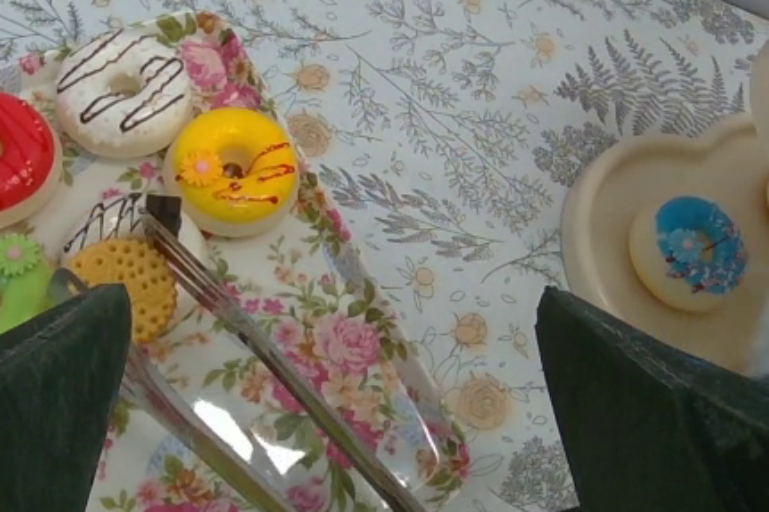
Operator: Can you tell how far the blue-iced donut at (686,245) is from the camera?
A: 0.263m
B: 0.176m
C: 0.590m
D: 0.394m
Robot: D
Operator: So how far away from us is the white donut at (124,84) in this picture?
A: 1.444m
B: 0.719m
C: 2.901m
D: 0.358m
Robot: D
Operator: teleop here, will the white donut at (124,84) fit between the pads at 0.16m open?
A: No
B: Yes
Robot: B
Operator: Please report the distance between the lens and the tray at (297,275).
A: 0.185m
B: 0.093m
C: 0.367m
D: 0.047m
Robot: C
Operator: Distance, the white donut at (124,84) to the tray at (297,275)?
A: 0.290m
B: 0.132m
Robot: B
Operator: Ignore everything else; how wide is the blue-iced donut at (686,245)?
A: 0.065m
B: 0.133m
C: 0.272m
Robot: A
